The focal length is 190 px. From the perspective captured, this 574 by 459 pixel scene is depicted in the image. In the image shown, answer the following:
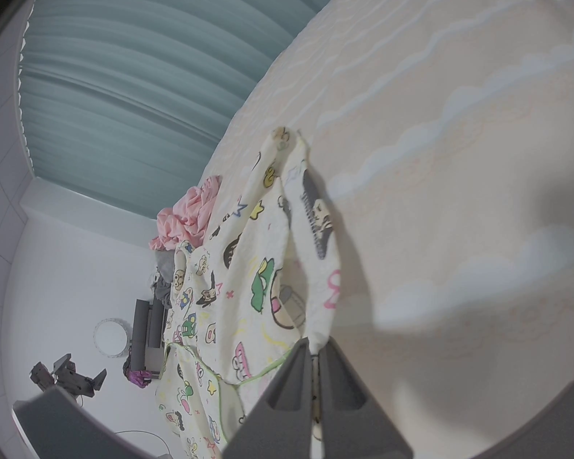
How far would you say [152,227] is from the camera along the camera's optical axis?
2.388 metres

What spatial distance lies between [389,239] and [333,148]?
8.7 cm

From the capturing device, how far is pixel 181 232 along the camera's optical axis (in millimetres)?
497

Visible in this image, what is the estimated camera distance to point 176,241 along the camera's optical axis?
1.672 ft

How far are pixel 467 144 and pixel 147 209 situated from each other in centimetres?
296.3

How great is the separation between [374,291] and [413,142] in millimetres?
78

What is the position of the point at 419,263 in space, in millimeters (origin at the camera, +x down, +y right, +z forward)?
(13, 53, 63)

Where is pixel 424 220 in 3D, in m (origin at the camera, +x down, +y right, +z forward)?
(-0.004, 0.057, 0.066)

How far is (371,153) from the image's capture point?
0.100 meters

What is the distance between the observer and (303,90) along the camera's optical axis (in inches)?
9.25

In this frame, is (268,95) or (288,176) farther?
(268,95)

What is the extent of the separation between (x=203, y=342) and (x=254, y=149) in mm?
305

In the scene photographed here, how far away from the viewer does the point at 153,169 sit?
1.737 metres

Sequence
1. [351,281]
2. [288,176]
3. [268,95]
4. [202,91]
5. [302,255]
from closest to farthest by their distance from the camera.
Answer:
[351,281], [302,255], [288,176], [268,95], [202,91]

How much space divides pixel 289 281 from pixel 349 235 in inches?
1.91

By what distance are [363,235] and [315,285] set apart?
0.037 m

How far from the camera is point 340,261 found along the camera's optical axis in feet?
0.312

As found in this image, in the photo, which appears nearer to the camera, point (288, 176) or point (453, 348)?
point (453, 348)

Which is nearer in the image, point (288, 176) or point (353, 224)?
point (353, 224)

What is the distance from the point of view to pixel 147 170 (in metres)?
1.738

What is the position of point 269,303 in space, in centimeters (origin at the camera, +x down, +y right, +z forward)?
(5.0, -1.2, 12.3)

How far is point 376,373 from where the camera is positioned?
0.060 metres

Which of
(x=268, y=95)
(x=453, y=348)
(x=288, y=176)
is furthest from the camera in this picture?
(x=268, y=95)
